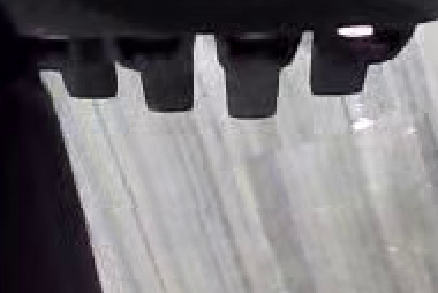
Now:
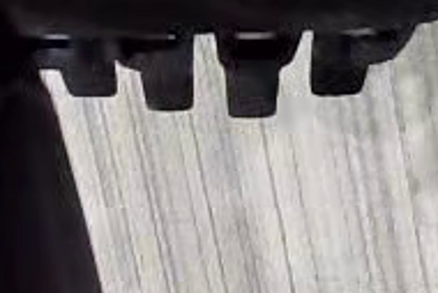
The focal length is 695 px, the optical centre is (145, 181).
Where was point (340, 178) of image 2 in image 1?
hidden
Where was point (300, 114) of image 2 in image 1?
hidden
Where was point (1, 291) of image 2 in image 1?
on the gripper
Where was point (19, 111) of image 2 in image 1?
on the gripper
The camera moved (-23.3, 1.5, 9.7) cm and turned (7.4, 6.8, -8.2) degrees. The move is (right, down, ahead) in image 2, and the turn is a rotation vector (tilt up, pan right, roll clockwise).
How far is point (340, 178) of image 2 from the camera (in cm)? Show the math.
In image 1: hidden, so can't triangulate
Depth ~ 61.7 cm
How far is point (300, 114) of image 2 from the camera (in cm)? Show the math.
In image 1: hidden, so can't triangulate
Depth ~ 61.5 cm
